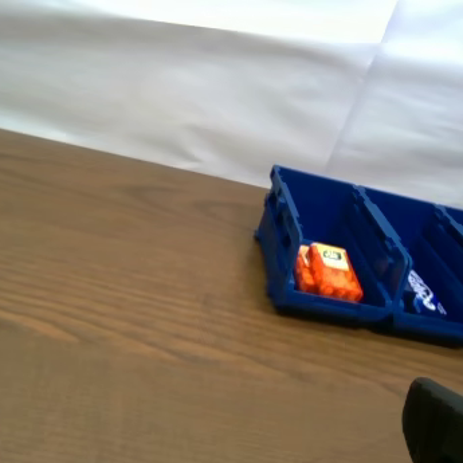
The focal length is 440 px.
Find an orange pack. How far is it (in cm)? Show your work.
Location: (333, 273)
Opposite edges: (324, 245), (342, 298)
Size in pixels = √((342 − 324)² + (298 − 245)²) = 56 px
Physical size ≈ 5.3 cm
Distance from the camera = focal length × physical size / size in pixels = 440 × 5.3 / 56 = 41.6 cm
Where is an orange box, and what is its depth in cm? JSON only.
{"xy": [306, 286], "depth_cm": 38.2}
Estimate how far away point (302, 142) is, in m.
0.57
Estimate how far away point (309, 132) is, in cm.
56.3
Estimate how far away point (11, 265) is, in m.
0.36
